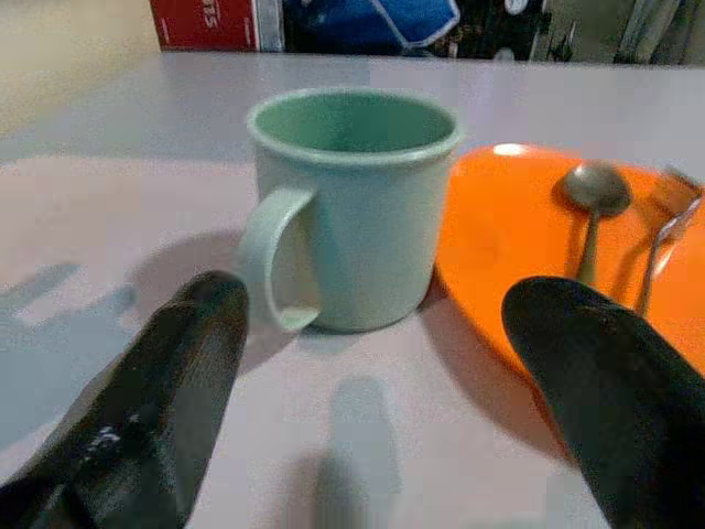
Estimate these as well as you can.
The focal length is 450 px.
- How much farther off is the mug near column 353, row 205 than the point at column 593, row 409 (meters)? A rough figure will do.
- Approximately 0.08 metres
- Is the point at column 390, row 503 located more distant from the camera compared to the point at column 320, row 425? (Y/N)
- N
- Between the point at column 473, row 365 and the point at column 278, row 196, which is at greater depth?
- The point at column 473, row 365
